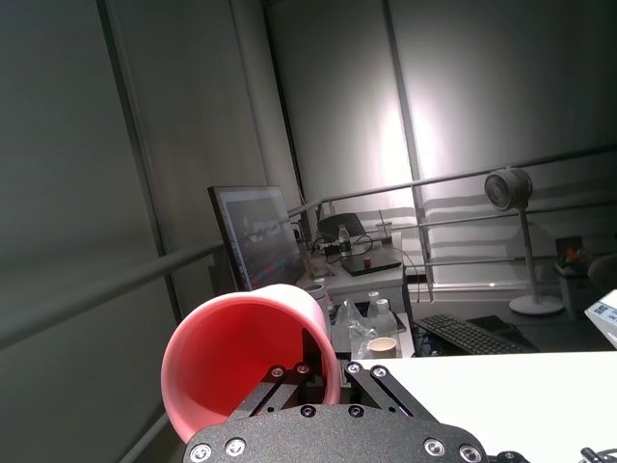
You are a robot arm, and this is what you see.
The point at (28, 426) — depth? 735 mm
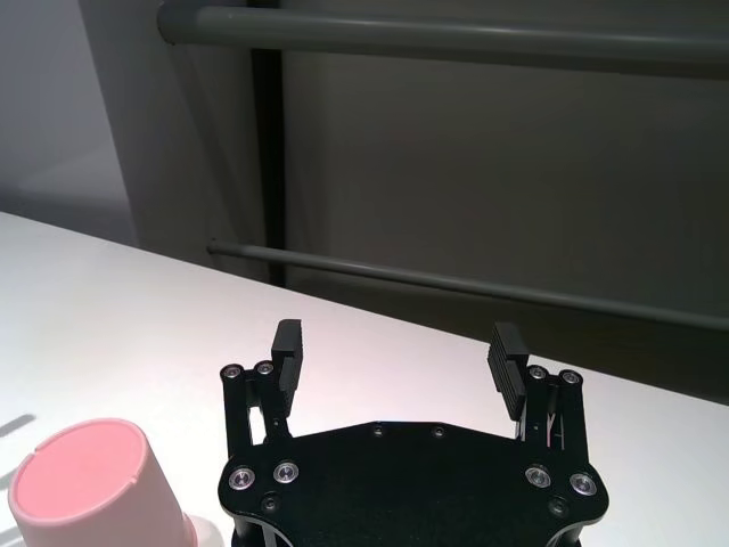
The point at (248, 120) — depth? 841 mm
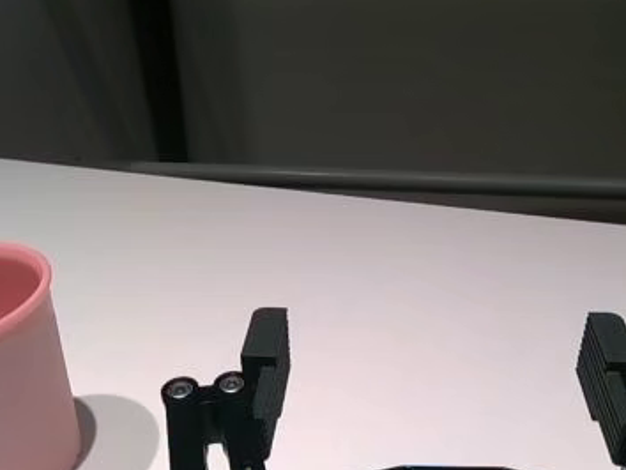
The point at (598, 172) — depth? 894 mm
